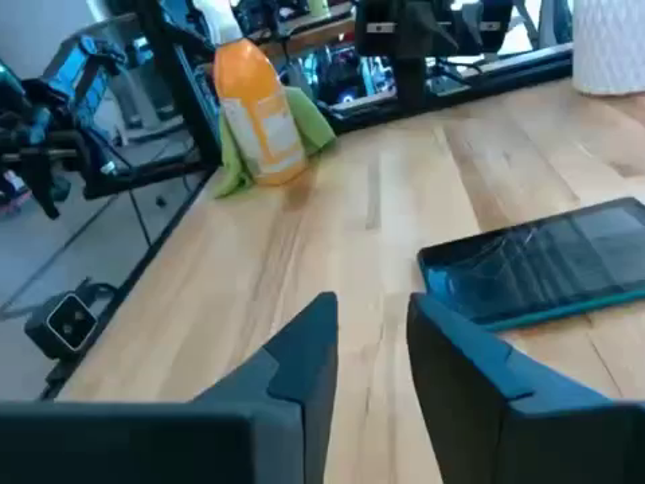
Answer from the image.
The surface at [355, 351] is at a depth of 13 inches.
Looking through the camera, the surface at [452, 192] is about 19 inches away.
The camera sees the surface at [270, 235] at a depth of 20 inches.
